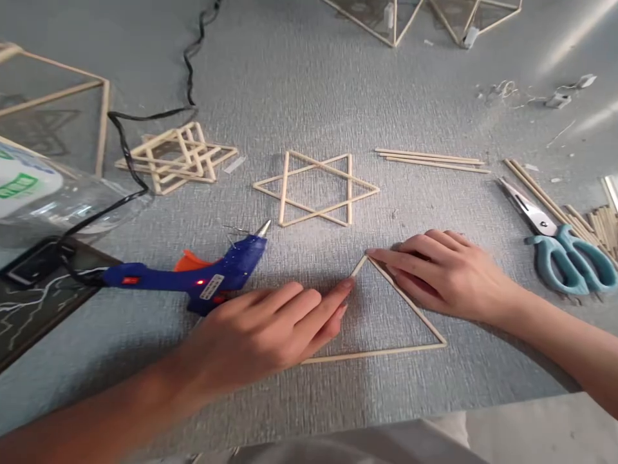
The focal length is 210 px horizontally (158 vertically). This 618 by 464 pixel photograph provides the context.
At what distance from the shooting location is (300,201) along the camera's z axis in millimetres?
260

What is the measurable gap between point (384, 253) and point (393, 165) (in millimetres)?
154

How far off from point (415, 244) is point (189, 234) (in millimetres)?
241

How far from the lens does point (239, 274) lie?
0.231 m

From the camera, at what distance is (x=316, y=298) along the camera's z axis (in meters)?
0.195

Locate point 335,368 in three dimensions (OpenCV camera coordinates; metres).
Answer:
(0.026, 0.173, 0.204)

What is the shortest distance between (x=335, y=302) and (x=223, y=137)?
0.295 metres

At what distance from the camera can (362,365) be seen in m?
0.199

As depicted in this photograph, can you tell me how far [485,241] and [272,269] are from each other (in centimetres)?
24.9

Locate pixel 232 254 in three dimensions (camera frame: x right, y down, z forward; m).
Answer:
(-0.068, 0.029, 0.233)

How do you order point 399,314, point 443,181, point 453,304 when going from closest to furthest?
point 453,304
point 399,314
point 443,181

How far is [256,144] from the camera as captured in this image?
293 mm

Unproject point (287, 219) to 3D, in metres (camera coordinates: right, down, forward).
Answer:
(-0.021, -0.019, 0.258)

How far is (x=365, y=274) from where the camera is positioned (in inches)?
8.67

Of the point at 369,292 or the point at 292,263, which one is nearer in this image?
the point at 369,292

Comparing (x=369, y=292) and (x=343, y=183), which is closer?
(x=369, y=292)

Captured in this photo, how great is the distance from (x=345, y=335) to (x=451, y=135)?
356mm

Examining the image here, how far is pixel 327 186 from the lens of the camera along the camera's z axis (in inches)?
10.20

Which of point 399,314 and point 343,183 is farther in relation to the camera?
point 343,183

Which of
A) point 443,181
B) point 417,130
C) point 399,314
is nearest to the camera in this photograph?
point 399,314

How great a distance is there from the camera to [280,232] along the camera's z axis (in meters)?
0.256

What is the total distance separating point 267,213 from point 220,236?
0.058 metres

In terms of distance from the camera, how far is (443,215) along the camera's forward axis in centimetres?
22.1
